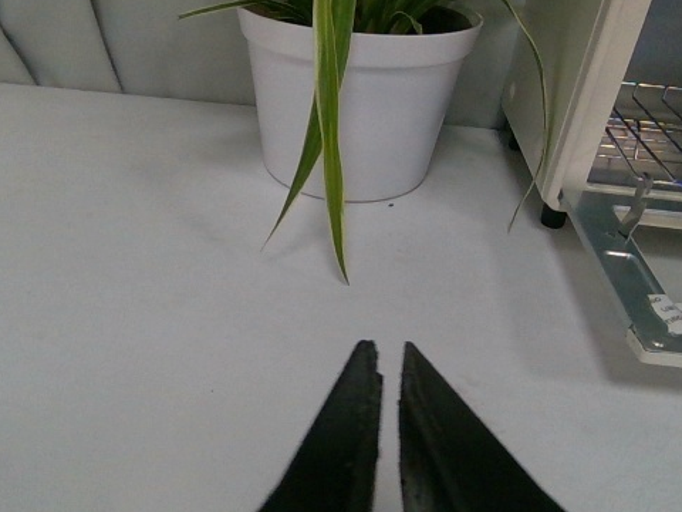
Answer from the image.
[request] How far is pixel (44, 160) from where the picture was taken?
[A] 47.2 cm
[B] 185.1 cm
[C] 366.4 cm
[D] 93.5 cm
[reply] A
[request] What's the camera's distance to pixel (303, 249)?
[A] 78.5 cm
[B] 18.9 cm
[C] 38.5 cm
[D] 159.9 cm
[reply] C
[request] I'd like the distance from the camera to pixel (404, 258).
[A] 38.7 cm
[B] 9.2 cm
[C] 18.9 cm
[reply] A
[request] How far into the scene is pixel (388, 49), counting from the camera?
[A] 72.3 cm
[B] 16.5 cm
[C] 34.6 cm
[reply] C
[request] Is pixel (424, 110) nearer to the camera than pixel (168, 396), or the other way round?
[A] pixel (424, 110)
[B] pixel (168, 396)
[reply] B
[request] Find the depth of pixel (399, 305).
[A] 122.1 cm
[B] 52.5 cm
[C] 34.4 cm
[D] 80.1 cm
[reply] C
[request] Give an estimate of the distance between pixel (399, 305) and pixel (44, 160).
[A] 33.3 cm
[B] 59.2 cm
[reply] A
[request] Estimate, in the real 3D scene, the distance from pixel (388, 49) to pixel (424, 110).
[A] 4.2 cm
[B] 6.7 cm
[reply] B
